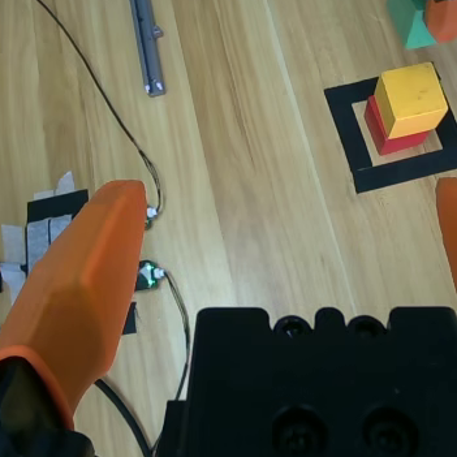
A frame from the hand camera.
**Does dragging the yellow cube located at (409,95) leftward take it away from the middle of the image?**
no

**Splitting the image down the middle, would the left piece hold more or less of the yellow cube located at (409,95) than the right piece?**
less

